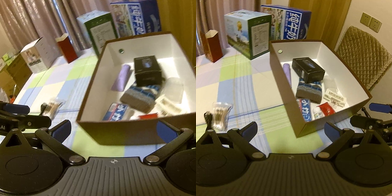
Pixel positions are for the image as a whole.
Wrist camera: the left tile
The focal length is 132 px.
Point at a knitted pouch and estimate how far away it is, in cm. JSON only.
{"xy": [140, 96], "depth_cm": 35.6}
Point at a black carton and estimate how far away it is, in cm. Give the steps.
Location: (147, 70)
Edges: (134, 72), (161, 70)
Span in pixels = sqrt((161 - 134)**2 + (72 - 70)**2) = 27 px
Actual span ~ 7.7 cm
Depth = focal length * actual span / span in pixels = 132 * 7.7 / 27 = 37.6 cm
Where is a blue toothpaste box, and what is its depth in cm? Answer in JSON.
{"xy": [116, 112], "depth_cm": 33.6}
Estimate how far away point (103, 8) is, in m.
1.249
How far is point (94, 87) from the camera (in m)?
0.330
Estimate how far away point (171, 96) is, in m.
0.347
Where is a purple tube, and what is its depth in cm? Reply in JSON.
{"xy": [121, 77], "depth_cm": 44.6}
